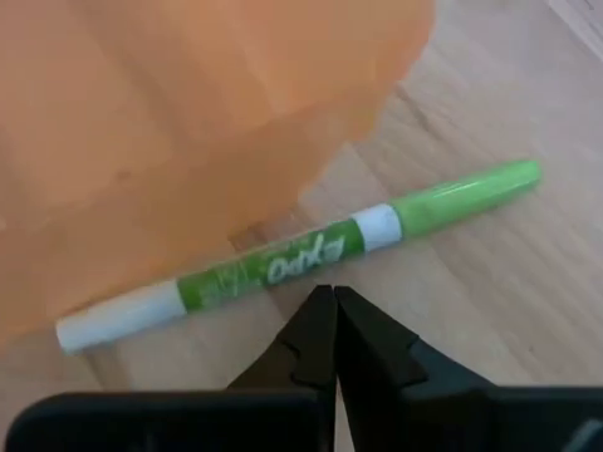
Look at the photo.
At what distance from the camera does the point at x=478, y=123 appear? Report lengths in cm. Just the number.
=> 12.3
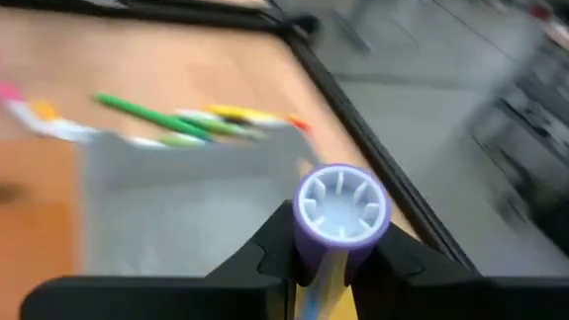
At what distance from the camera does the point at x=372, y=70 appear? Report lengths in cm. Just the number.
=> 261.3
